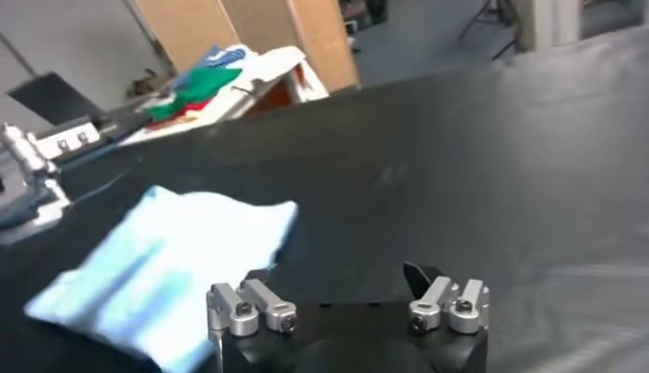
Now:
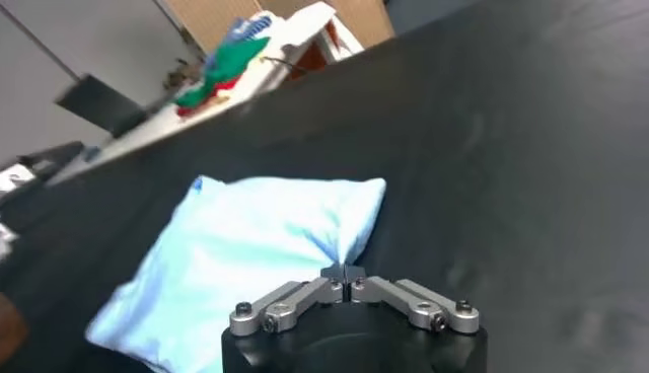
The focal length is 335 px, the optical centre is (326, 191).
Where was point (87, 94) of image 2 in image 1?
[44, 91]
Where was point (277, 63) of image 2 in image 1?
[245, 94]
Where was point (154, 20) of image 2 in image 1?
[128, 27]
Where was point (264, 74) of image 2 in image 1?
[232, 102]
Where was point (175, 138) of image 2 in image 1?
[138, 147]
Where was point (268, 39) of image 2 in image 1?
[240, 70]
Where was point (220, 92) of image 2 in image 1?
[189, 112]
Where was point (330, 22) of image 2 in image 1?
[299, 65]
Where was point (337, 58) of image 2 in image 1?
[302, 97]
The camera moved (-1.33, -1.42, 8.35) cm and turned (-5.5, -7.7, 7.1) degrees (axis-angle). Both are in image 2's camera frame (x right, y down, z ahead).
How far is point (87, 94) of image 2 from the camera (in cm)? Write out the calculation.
Match in image 1: (44, 91)
Lens distortion: small
With the camera's turn undone = (44, 91) rotated by (5.5, 7.7, -7.1) degrees = (96, 98)
Parallax in x = 96 - 87 = 9 px, too small to triangulate
Estimated depth ≈ 132.8 cm
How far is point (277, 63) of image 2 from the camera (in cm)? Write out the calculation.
Match in image 1: (245, 94)
Lens distortion: small
With the camera's turn undone = (245, 94) rotated by (5.5, 7.7, -7.1) degrees = (276, 69)
Parallax in y = 69 - 63 = 6 px, too small to triangulate
Estimated depth ≈ 90.3 cm
